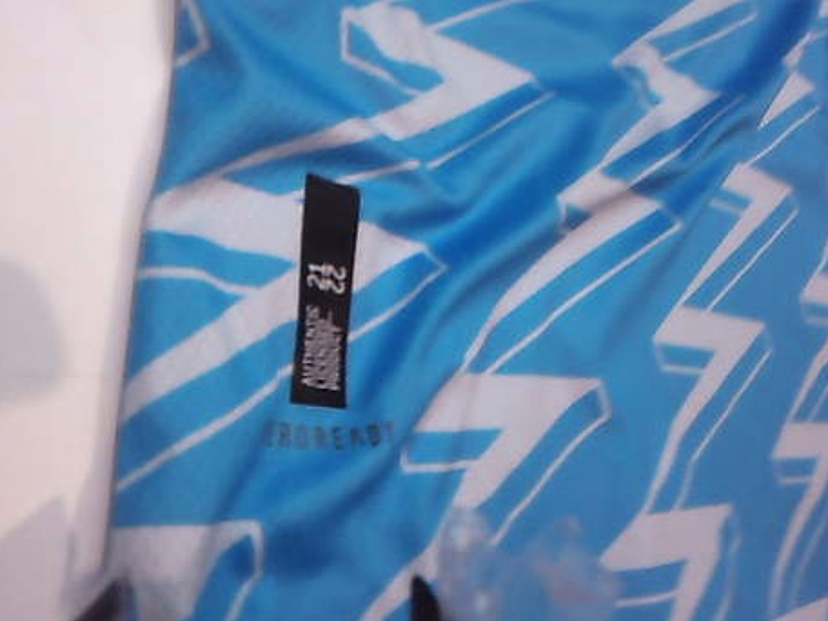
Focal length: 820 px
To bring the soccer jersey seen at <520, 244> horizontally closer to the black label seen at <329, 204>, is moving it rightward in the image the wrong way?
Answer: yes
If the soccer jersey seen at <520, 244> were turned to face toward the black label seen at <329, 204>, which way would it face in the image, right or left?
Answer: left
